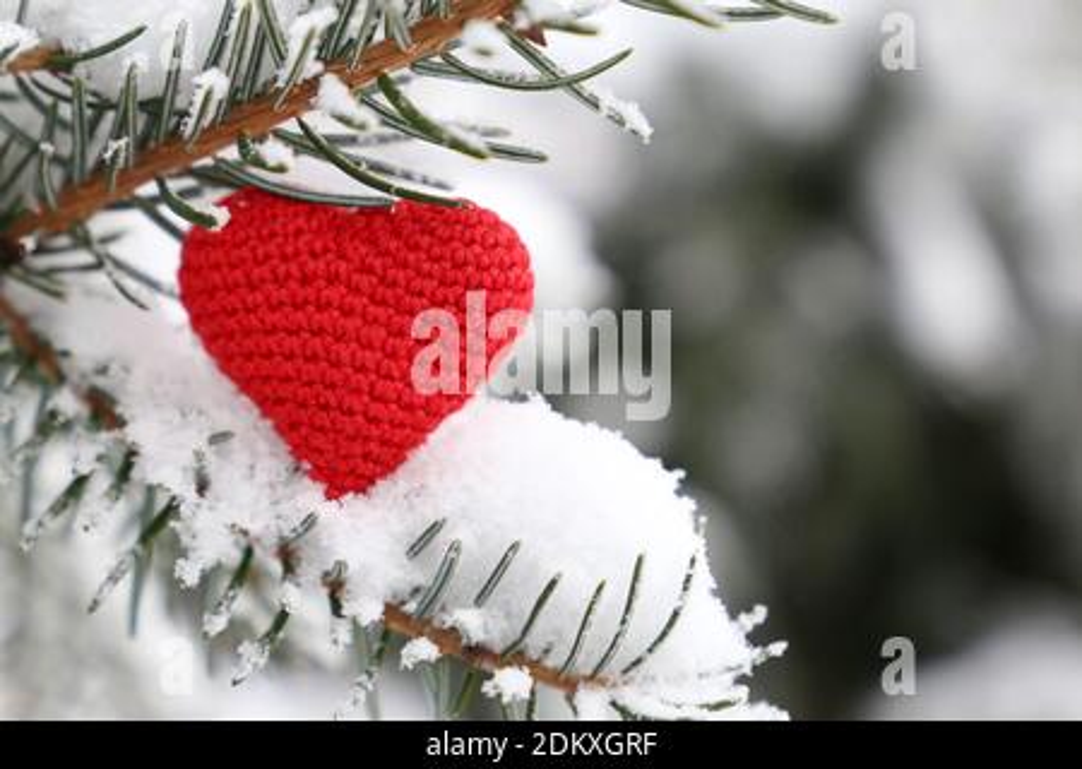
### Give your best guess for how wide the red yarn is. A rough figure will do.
6 cm

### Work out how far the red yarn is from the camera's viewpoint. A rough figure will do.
34 cm

